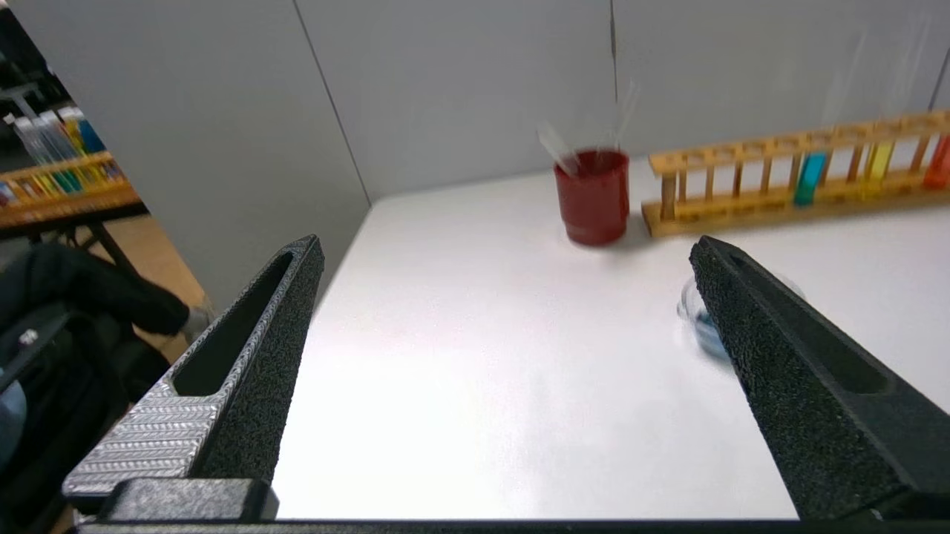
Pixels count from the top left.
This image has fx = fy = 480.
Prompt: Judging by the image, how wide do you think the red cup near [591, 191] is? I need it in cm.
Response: 7.4 cm.

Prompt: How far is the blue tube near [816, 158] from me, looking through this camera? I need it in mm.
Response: 475 mm.

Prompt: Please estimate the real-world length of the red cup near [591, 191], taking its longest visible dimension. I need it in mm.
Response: 112 mm.

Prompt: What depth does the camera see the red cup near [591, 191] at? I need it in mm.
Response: 506 mm.

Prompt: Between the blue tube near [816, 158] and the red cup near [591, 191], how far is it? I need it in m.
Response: 0.223 m.

